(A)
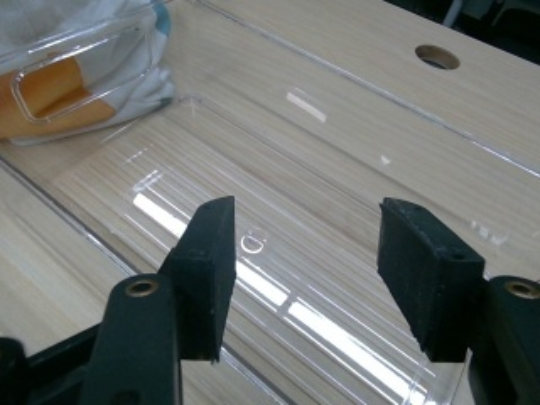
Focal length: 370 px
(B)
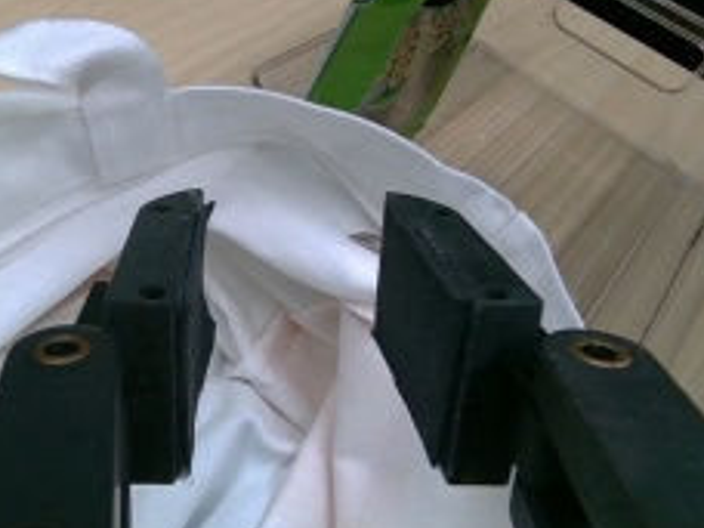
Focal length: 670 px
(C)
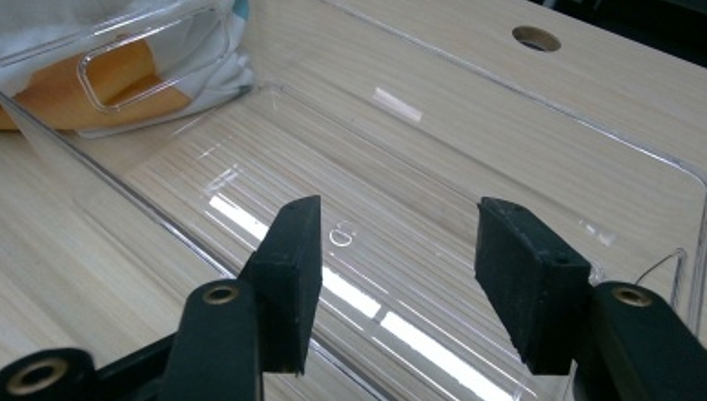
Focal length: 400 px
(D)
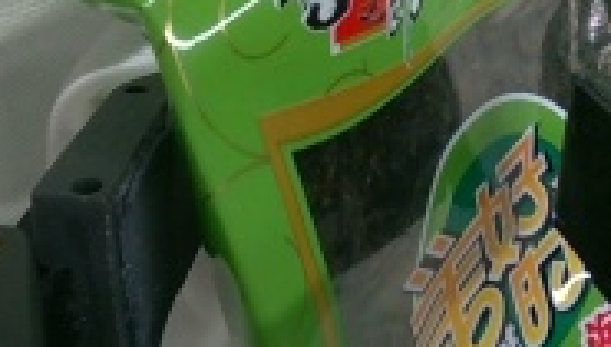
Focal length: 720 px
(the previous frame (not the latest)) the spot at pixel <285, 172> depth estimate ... 24.4 centimetres
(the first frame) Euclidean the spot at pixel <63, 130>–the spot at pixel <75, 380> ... 22.5 centimetres
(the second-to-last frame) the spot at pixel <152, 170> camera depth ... 23.4 centimetres
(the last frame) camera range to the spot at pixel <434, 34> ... 9.0 centimetres
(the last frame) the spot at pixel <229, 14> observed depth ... 6.5 centimetres
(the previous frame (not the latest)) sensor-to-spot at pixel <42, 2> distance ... 17.2 centimetres
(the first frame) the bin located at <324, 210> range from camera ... 24.0 centimetres
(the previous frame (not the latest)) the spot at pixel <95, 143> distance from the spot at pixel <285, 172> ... 11.6 centimetres
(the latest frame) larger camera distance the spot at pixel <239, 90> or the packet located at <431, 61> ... The packet located at <431, 61>
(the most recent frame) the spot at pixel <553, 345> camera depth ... 11.4 centimetres
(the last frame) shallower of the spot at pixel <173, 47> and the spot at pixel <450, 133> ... The spot at pixel <173, 47>
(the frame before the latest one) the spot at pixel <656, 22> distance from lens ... 88.2 centimetres
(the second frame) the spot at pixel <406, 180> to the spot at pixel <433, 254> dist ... 10.5 centimetres
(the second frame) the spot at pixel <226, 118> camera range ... 19.0 centimetres
